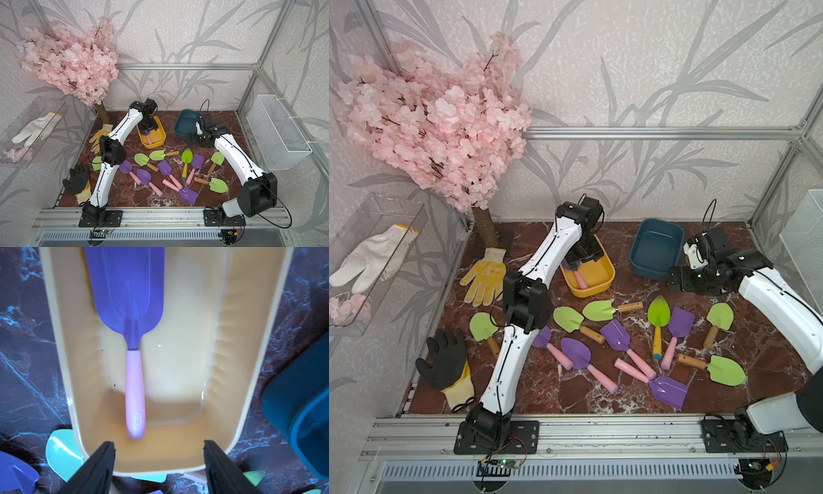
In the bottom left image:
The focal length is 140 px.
Q: I need to know: is the yellow tub at pixel (246, 353) over 9 cm from the camera?
A: Yes
Q: Checking: how far is the point at (146, 439) from the yellow tub at pixel (246, 353)? Measure in centimeters.
A: Taking depth into account, the point at (146, 439) and the yellow tub at pixel (246, 353) are 14.7 cm apart.
Q: Camera distance of the point at (104, 338)? Measure in centimeters.
A: In this image, the depth of the point at (104, 338) is roughly 15.3 cm.
Q: What's the camera depth reading for the point at (13, 321)? Measure in centimeters.
A: The scene depth at the point at (13, 321) is 14.0 cm.
Q: Please report the distance between the lens and the point at (146, 439). Measure in centimeters.
A: Seen from the camera, the point at (146, 439) lies at a depth of 17.7 cm.
